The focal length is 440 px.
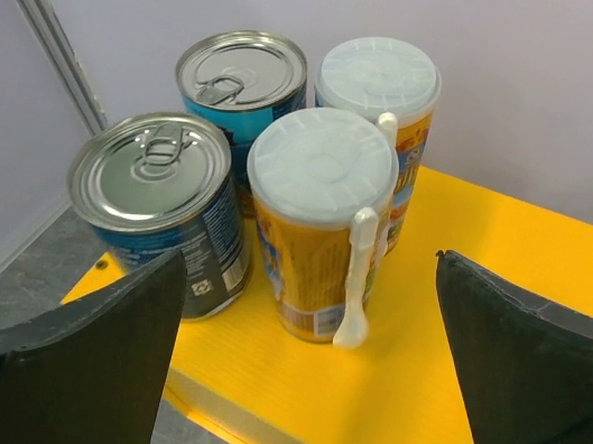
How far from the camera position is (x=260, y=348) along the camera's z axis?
0.945 ft

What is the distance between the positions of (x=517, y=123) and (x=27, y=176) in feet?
2.618

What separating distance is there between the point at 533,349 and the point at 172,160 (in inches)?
8.02

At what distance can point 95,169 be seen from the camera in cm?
23.6

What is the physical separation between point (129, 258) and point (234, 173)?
0.094 meters

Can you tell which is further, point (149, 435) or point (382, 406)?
point (382, 406)

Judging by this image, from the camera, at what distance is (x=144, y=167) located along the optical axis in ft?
0.789

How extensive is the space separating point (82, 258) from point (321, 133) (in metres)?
0.670

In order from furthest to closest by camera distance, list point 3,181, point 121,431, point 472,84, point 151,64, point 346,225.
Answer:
point 3,181
point 151,64
point 472,84
point 346,225
point 121,431

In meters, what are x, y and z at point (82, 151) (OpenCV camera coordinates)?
(-0.117, -0.038, 0.243)

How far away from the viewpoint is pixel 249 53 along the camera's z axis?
0.970ft

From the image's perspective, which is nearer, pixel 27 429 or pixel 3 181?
pixel 27 429

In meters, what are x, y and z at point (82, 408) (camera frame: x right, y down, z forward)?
(-0.041, 0.036, 0.085)

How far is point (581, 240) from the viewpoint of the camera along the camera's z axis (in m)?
0.324

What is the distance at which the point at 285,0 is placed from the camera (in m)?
0.457

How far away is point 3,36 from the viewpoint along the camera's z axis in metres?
0.674

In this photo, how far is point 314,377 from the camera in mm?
275

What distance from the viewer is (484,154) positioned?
46.3 cm

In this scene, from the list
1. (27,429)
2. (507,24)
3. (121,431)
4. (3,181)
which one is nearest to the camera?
(27,429)

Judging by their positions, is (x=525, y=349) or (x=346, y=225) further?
(x=346, y=225)

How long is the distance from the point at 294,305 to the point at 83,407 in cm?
16.4

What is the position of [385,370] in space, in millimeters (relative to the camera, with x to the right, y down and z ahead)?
(56, 94, 276)

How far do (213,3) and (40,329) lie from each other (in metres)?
0.513
